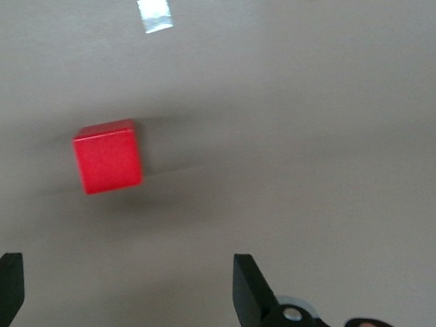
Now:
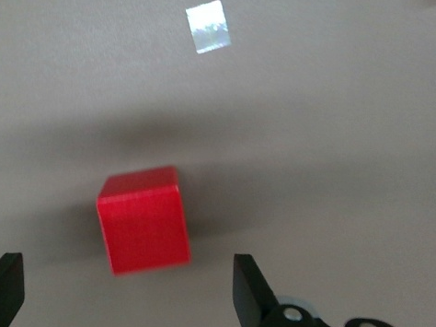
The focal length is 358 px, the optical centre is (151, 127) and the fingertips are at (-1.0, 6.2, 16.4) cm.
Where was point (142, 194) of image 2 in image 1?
[106, 134]
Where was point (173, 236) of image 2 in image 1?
[130, 164]
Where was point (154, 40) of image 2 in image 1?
[115, 24]
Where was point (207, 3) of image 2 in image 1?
out of view
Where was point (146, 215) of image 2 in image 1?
[110, 149]
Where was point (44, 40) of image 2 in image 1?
[30, 23]
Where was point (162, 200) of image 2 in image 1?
[121, 138]
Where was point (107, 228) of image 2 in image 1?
[80, 159]
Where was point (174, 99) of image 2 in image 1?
[130, 69]
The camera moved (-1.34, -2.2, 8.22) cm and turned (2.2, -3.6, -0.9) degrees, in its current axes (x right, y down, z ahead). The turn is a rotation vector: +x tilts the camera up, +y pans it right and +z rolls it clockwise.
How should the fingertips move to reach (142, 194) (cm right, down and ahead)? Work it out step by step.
In image 1: (106, 134)
Lens distortion: small
With the camera's turn undone = (106, 134) rotated by (-2.2, 3.6, 0.9) degrees = (128, 147)
Disparity in y = 147 - 194 = -47 px
Pixels from centre = 147 - 127 = 20 px
Depth = (focal length * move down - pixels from centre * move ahead) / disparity = (358 * (-2.2) - 20 * 8.22) / (-47) = (-787.6 - 164.4) / (-47) = -952 / (-47) = 20.3 cm
Right of the camera = (x - centre x) * depth / focal length = (142 - 151) * 20.3 / 358 = -0.5 cm
Down from the camera = (y - centre y) * depth / focal length = (194 - 127) * 20.3 / 358 = 3.8 cm
From the fingertips = (right, down, depth) - fingertips = (-0.5, 3.8, 20.3) - (-1.0, 6.2, 16.4) = (0.5, -2.4, 3.9) cm
Is that point where the fingertips would close? no
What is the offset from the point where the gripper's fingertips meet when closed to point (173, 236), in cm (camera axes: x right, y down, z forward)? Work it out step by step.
In image 1: (130, 164)
Lens distortion: small
With the camera's turn undone = (130, 164) rotated by (-2.2, 3.6, 0.9) degrees = (152, 178)
Disparity in y = 178 - 236 = -58 px
Pixels from centre = 178 - 127 = 51 px
Depth = (focal length * move down - pixels from centre * move ahead) / disparity = (358 * (-2.2) - 51 * 8.22) / (-58) = (-787.6 - 419.22) / (-58) = -1206.82 / (-58) = 20.8 cm
Right of the camera = (x - centre x) * depth / focal length = (173 - 151) * 20.8 / 358 = 1.3 cm
Down from the camera = (y - centre y) * depth / focal length = (236 - 127) * 20.8 / 358 = 6.3 cm
From the fingertips = (right, down, depth) - fingertips = (1.3, 6.3, 20.8) - (-1.0, 6.2, 16.4) = (2.3, 0.1, 4.4) cm
Is that point where the fingertips would close? no
